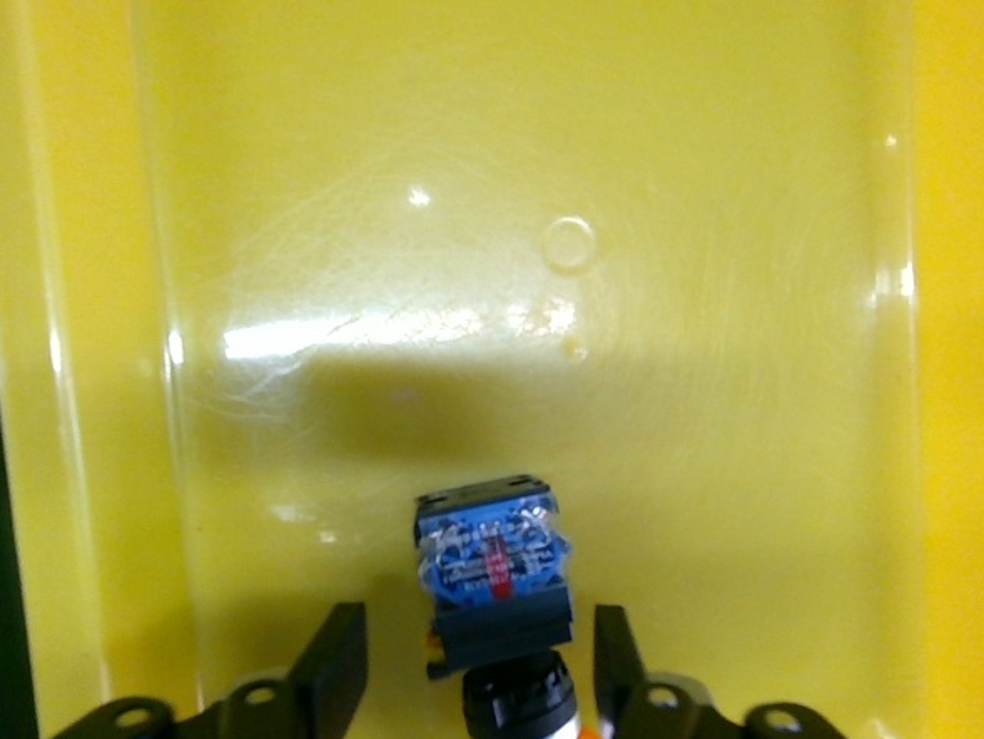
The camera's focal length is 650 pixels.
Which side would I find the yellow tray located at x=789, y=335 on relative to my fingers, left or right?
right
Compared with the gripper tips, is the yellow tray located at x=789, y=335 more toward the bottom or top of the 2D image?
top
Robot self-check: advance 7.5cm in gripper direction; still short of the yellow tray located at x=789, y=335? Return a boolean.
false
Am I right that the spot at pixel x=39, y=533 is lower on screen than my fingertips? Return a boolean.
false
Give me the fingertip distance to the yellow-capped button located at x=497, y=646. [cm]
1.0cm
